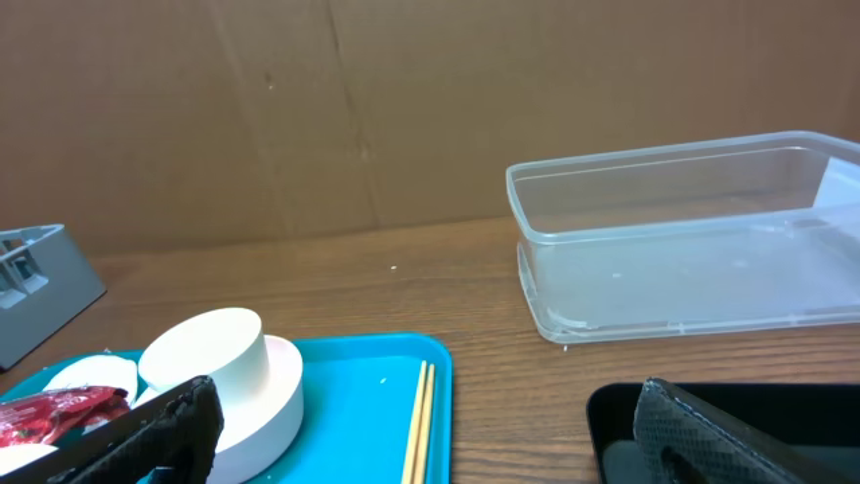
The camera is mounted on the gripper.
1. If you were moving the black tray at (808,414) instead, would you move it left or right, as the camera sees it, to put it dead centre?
left
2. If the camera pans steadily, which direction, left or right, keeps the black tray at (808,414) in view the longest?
right
